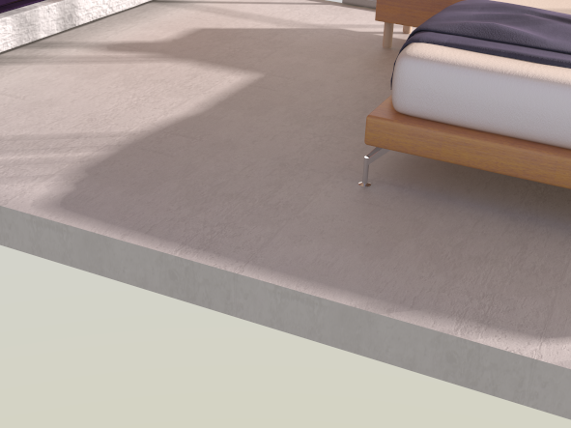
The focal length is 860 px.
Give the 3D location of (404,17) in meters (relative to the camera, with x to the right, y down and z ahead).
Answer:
(0.72, -1.19, 5.11)

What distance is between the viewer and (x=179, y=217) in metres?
3.21

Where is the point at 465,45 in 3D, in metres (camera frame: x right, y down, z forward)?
(0.71, -0.67, 3.35)

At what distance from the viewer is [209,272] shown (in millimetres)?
2935

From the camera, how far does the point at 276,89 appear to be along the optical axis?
4.53 m

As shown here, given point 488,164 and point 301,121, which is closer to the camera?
point 488,164

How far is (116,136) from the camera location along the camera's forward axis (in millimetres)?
3874

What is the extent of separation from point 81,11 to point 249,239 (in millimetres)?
2612

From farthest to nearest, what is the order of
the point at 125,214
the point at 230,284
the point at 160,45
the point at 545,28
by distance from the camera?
the point at 160,45 → the point at 545,28 → the point at 125,214 → the point at 230,284

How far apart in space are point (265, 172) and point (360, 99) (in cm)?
107

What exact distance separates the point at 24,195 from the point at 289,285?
3.83 feet

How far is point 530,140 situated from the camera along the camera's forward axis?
10.5 ft

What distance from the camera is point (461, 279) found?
290cm

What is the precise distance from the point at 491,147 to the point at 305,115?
4.04 feet

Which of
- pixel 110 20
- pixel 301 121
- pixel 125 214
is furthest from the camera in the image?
pixel 110 20

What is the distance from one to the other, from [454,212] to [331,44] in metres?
2.27

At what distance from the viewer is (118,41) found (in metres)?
5.18

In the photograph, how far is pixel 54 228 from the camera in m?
3.17

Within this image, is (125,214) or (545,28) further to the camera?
(545,28)

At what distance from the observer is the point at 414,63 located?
3270mm

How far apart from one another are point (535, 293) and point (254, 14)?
363 cm

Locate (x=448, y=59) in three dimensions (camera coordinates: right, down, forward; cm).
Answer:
(63, -59, 324)

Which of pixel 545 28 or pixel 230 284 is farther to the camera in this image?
pixel 545 28
